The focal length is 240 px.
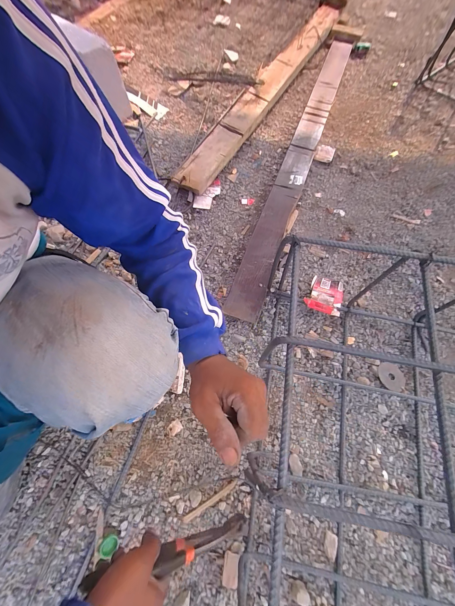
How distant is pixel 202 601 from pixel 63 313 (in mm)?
562

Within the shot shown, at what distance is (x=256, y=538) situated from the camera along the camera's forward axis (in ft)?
1.489

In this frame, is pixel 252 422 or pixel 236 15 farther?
pixel 236 15

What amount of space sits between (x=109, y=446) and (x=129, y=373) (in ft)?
1.390

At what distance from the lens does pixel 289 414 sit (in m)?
0.534

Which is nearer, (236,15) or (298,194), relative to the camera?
(298,194)

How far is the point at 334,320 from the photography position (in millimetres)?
615

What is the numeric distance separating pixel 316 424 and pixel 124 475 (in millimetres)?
413

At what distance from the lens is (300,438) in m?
0.514

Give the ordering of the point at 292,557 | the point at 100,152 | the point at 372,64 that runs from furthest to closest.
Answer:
the point at 372,64 → the point at 292,557 → the point at 100,152

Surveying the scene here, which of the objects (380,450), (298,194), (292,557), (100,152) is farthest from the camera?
(298,194)

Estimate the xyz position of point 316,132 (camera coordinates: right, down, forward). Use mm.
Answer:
(307, -589, 835)

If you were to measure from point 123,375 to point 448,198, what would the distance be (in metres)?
1.085

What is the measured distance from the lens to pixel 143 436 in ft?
1.685

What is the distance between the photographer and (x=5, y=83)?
135 mm

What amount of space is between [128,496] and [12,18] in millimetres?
642

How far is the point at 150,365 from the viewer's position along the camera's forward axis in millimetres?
210

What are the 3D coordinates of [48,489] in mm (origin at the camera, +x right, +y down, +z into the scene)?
(-351, 367, 474)

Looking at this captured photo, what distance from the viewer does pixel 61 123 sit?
0.173 metres

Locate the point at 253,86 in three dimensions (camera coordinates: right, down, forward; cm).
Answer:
(9.1, -75.5, 84.1)

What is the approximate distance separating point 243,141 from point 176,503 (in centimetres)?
100.6

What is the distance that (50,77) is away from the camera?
15.3cm

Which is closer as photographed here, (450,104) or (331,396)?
(331,396)
